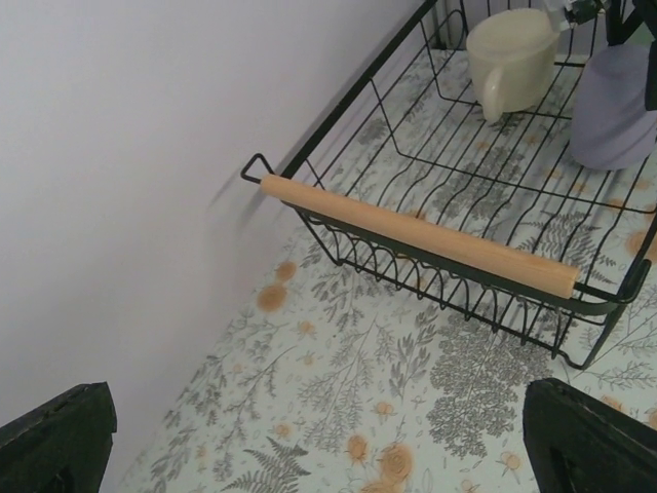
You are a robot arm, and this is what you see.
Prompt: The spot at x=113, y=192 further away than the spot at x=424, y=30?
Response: No.

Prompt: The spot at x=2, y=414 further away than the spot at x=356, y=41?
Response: No.

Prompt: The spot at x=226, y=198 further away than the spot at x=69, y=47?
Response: Yes.

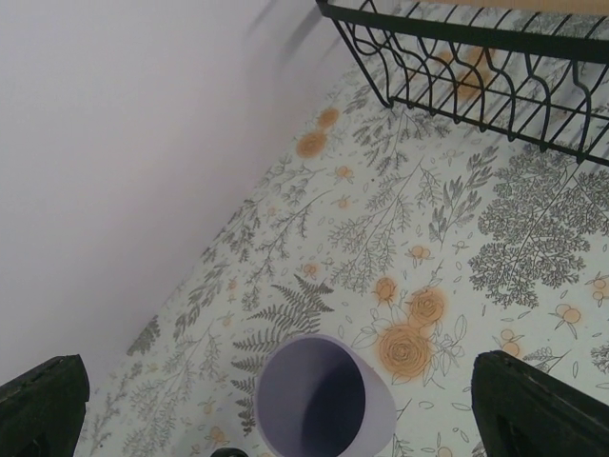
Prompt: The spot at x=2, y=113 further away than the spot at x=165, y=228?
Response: No.

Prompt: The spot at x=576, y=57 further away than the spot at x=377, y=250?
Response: No.

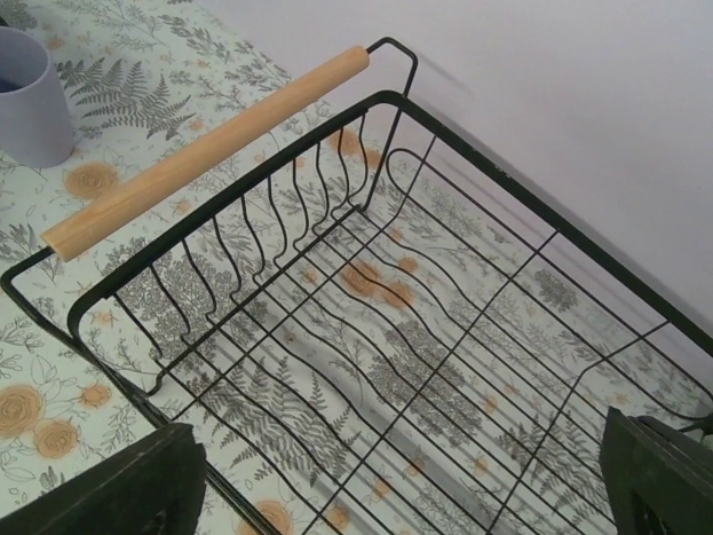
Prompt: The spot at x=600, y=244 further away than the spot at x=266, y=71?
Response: No.

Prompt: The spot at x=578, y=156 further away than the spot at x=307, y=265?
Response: No.

